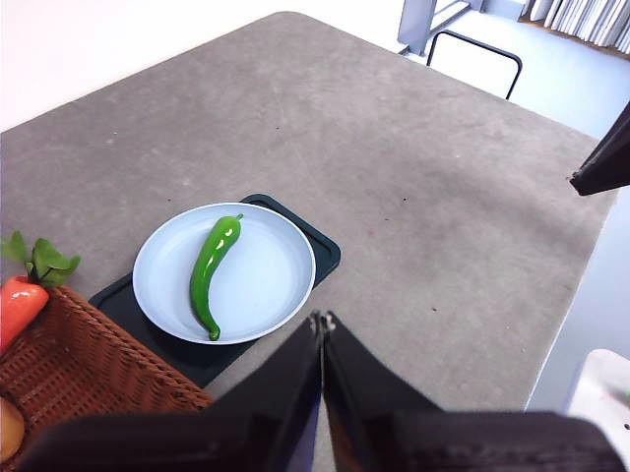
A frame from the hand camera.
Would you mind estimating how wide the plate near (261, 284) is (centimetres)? 20 centimetres or so.
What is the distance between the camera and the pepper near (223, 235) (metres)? That's 0.55 metres.
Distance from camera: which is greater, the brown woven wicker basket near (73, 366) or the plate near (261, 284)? The plate is the farther one.
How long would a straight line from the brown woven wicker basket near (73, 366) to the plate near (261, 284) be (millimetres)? 204 millimetres or so.
